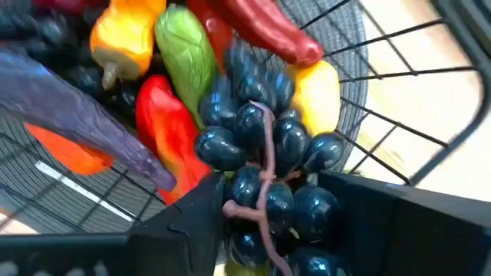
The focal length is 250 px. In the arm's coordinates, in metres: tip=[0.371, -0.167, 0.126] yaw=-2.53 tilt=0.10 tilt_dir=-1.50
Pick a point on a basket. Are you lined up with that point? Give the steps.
Basket: pixel (64, 202)
Where the gripper would land: (272, 180)
Gap right in the picture ≈ -0.185 m
Gap up in the picture ≈ -0.078 m
Picture right, in the arm's axes = (cos(yaw), sin(yaw)) = (cos(-2.53), sin(-2.53)) = (-0.819, -0.574)
Picture up, in the arm's axes = (-sin(yaw), cos(yaw)) = (0.574, -0.819)
Move = gap right × picture right + gap up × picture up = -0.185 × (-0.819, -0.574) + (-0.078) × (0.574, -0.819) = (0.107, 0.170) m
Goal = tip + move = (0.371, -0.167) + (0.107, 0.170) = (0.478, 0.003) m
Distance to move = √(0.107² + 0.170²) = 0.201 m
Lined up (within 0.02 m)? 0.201 ≥ 0.02, so no
